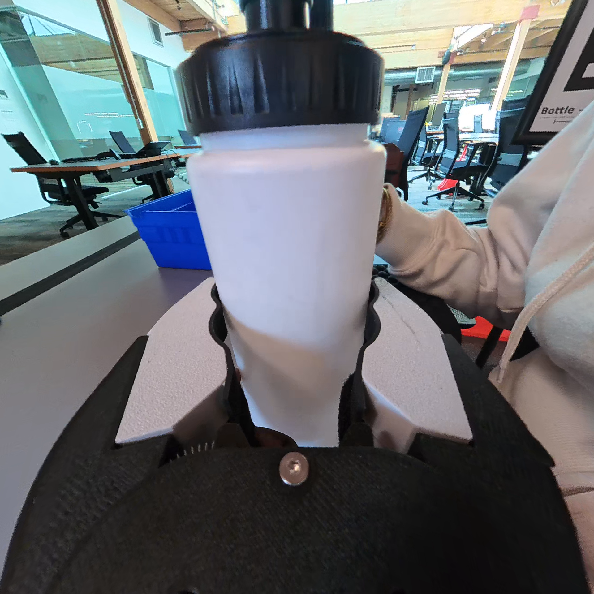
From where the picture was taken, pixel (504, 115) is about 2121 millimetres away.
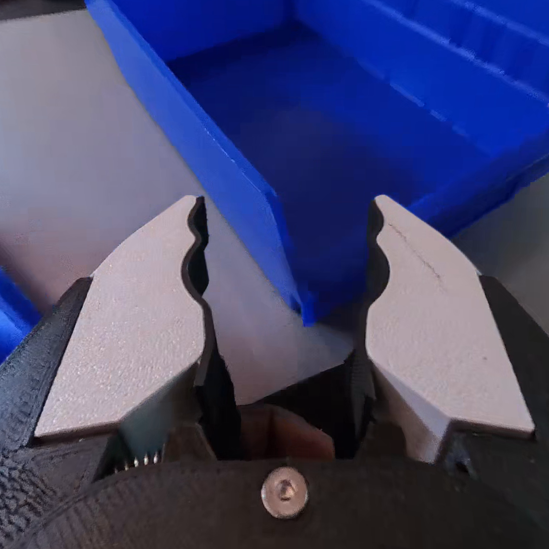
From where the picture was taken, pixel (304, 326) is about 200 millimetres away.
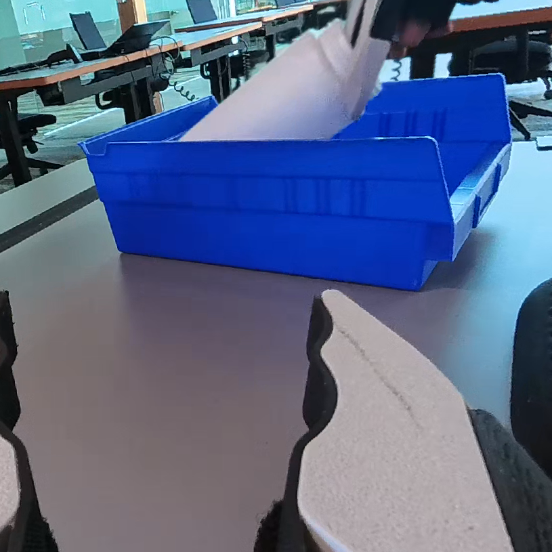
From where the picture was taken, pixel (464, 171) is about 534 millimetres away.
